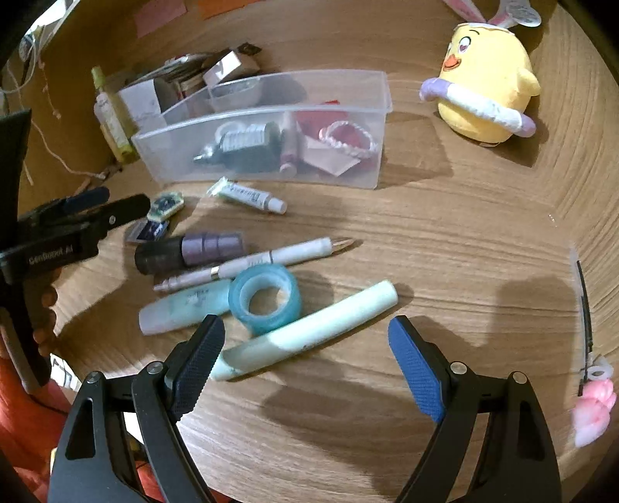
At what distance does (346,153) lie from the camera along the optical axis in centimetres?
16.8

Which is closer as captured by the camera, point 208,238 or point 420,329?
point 420,329

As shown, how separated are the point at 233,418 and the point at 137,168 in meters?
0.41

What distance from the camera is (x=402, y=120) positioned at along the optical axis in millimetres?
276

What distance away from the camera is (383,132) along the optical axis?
0.14 meters

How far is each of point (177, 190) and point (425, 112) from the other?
375 mm

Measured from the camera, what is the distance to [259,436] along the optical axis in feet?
0.31

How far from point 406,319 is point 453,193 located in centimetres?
14.4

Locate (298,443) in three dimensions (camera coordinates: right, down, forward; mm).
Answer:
(-3, 91, 91)

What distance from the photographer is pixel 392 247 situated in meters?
0.15

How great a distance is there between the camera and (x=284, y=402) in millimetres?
105

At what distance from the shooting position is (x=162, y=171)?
0.23m

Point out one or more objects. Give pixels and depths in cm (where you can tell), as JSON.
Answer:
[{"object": "clear plastic bin", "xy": [271, 112]}, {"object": "blue tape roll", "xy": [265, 296], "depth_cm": 14.4}, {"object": "purple-black cylinder", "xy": [190, 252], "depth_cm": 14.8}, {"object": "pale green pen", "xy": [310, 333], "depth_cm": 11.3}, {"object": "yellow bunny-eared plush", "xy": [488, 77]}, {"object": "white tube", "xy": [248, 195], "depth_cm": 18.6}]

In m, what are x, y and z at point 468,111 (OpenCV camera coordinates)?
(0.172, -0.153, 0.172)

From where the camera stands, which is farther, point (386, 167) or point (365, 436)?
point (386, 167)

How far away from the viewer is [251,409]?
10.4 cm

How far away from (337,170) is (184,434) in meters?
0.21

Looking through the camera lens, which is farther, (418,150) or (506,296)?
(418,150)
